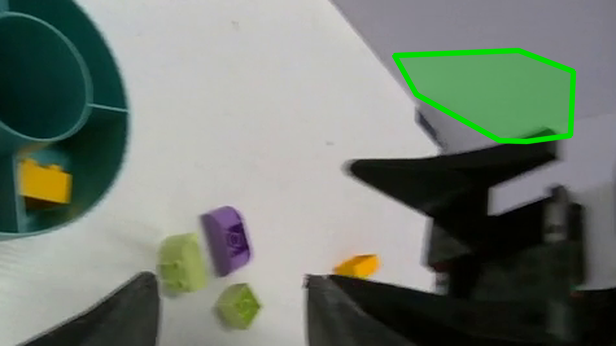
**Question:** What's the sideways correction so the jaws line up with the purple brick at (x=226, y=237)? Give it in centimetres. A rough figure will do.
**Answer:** From here, 2 cm to the left.

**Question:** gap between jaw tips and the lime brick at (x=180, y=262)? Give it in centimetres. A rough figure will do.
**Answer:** 28 cm.

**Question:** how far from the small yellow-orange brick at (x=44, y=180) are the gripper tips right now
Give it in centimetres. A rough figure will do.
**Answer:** I estimate 20 cm.

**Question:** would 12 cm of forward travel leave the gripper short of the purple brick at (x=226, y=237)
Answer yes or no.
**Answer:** yes

